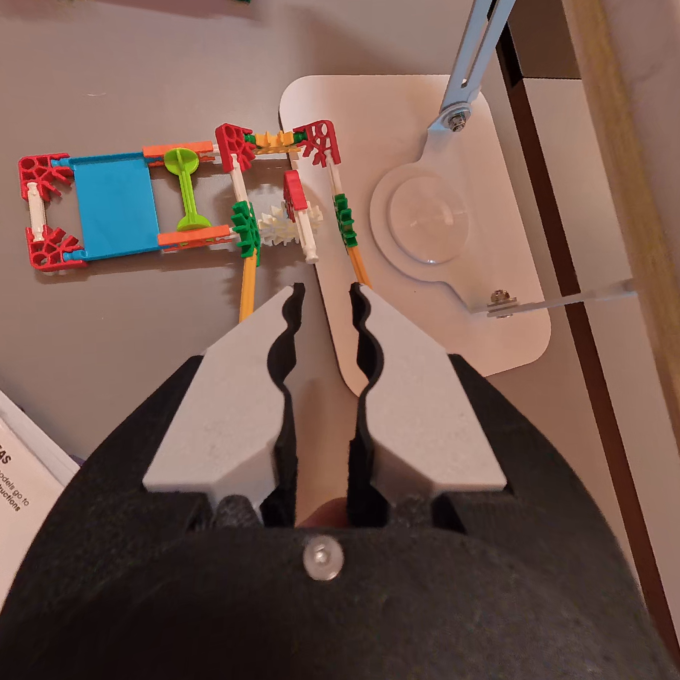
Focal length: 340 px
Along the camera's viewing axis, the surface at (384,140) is 0.236m out.
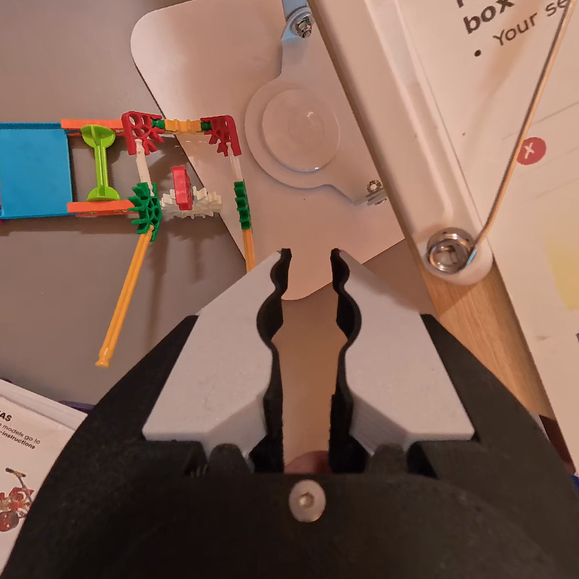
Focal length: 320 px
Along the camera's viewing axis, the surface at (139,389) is 0.074m out.
